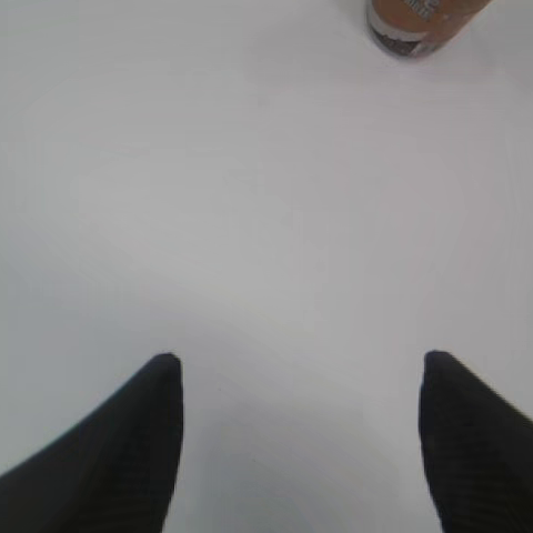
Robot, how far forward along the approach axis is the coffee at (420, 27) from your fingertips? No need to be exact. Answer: 217 mm
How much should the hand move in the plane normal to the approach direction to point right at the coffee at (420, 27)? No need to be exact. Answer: Right by 65 mm, up by 78 mm
